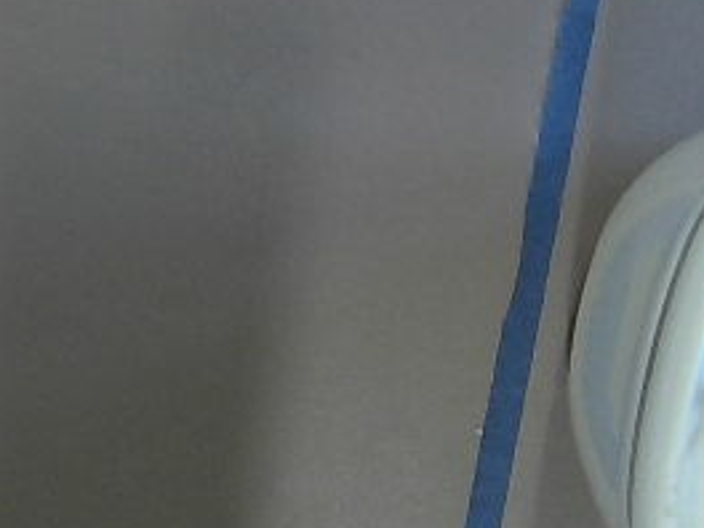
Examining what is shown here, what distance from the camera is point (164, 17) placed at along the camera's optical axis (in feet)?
1.179

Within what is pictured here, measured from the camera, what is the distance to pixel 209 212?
36.4 cm

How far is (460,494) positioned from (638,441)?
141 millimetres

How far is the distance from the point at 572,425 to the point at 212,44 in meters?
0.153

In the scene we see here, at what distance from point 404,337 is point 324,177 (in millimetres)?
53

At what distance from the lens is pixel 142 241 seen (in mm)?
366

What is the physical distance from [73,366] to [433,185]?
12.1cm

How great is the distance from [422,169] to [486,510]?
102mm

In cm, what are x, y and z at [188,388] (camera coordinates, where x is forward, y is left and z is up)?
(37.0, 4.9, -3.7)

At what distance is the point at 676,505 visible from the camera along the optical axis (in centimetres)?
22.9

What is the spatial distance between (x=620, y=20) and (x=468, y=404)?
4.71 inches

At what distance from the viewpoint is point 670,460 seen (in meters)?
0.229

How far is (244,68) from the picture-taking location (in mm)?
360

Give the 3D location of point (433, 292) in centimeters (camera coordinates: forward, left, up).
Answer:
(36.5, -2.4, -0.8)

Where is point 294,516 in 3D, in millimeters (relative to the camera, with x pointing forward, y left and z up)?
(372, 17, -74)

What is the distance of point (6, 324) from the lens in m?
0.369

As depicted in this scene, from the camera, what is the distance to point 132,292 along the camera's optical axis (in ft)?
1.205

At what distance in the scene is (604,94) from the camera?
1.173 feet
